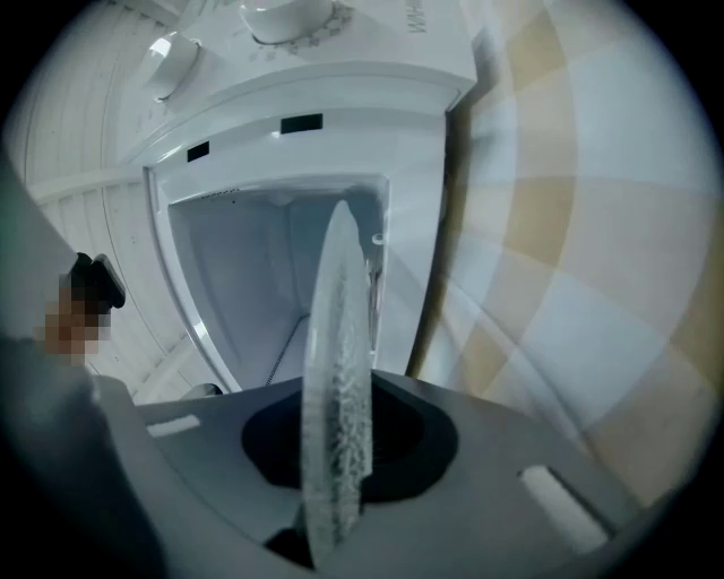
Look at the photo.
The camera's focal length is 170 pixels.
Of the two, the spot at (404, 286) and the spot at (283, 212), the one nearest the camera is the spot at (404, 286).
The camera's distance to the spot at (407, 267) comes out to 10.9 centimetres.
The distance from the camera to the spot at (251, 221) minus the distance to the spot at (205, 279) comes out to 7.5 centimetres.
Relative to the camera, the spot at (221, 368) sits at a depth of 17.1 centimetres.
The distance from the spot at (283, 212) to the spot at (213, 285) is 21.8 centimetres.
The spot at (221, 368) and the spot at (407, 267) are 24.6 centimetres apart.
